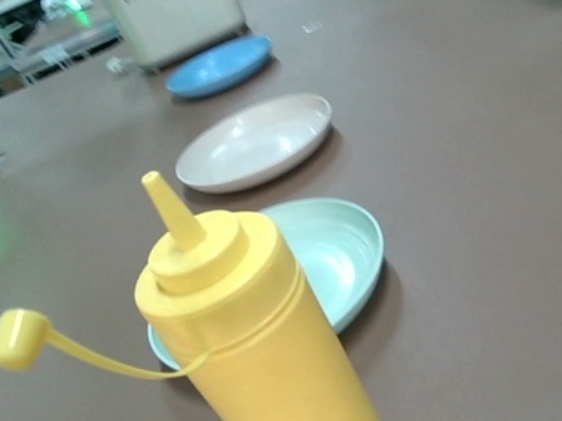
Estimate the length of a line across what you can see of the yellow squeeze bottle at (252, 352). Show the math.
Actual size ≈ 5.6 cm
Endpoints: (199, 392), (319, 304)
Size in the image = √((319 − 199)² + (392 − 304)²) = 149 px
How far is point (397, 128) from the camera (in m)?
0.633
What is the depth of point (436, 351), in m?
0.370
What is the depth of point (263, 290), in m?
0.191
